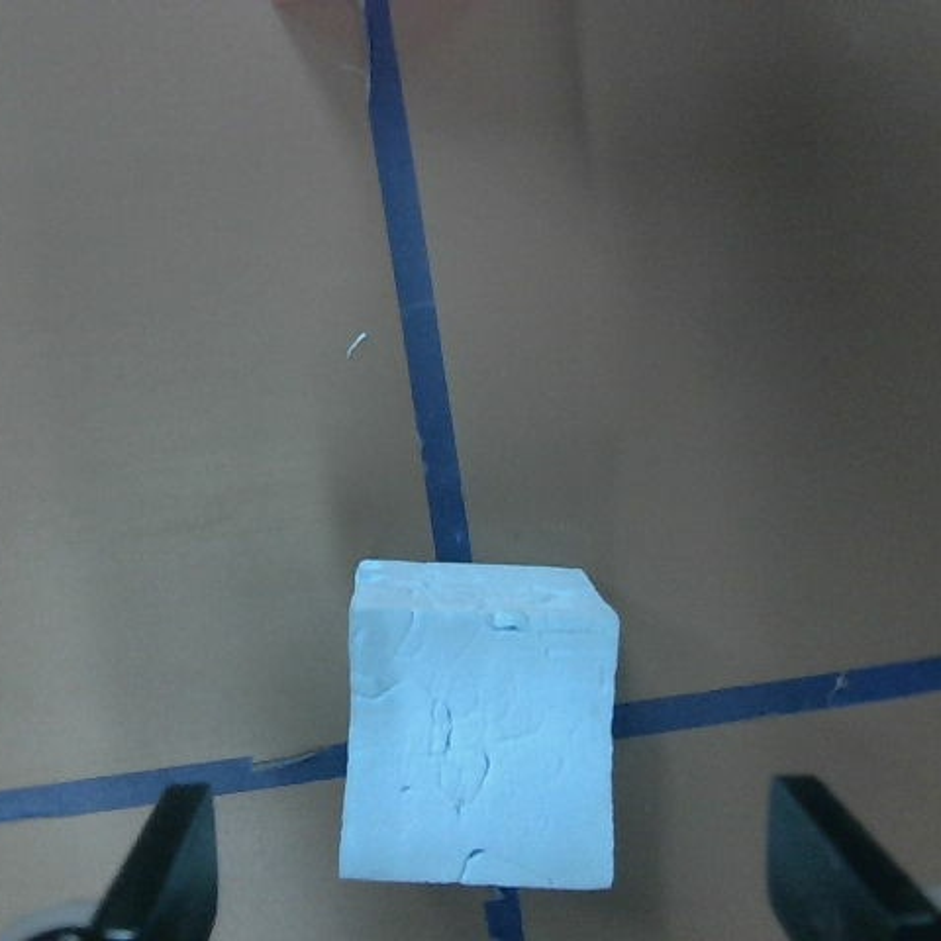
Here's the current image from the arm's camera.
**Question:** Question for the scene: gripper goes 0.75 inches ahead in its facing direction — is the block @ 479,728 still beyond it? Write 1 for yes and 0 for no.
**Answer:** 1

